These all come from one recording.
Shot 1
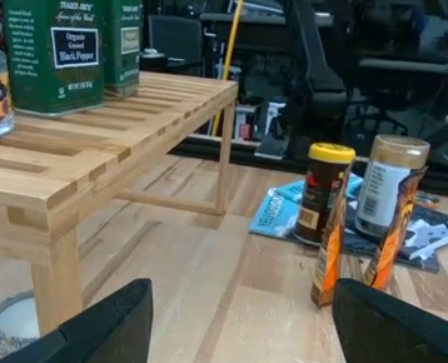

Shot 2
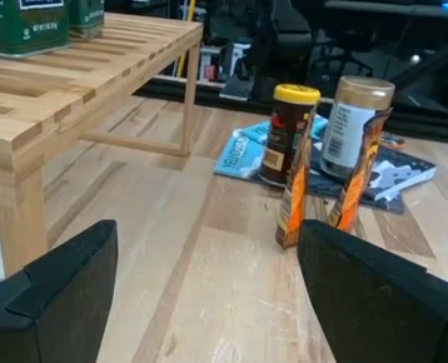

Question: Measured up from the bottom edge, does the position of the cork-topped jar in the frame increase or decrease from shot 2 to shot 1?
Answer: decrease

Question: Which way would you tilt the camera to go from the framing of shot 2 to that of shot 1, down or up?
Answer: up

